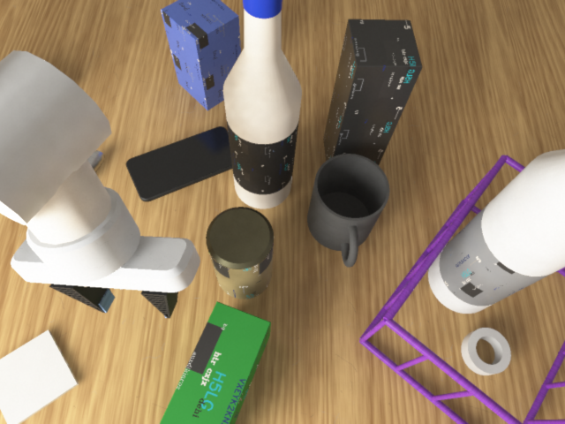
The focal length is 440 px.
(1) Would the tile at (x=30, y=378) be farther from the viewpoint than the bottle at (x=547, y=218)?
A: Yes
B: No
Solution: A: Yes
(2) Could you tell me how far apart the mug at (x=350, y=198) and pixel (x=493, y=348) really are?
A: 39.7 centimetres
B: 25.6 centimetres
Solution: B: 25.6 centimetres
(3) Compare the depth of pixel (x=350, y=144) and pixel (x=521, y=227). Which is farther?
A: pixel (x=521, y=227)
B: pixel (x=350, y=144)
Solution: B: pixel (x=350, y=144)
(4) Pick the nearer of pixel (x=316, y=322) and pixel (x=148, y=251).
A: pixel (x=148, y=251)
B: pixel (x=316, y=322)
Solution: A: pixel (x=148, y=251)
(5) Say the depth of the mug at (x=350, y=198).
A: 41.9 centimetres
B: 21.0 centimetres
C: 29.7 centimetres
D: 59.2 centimetres
Solution: D: 59.2 centimetres
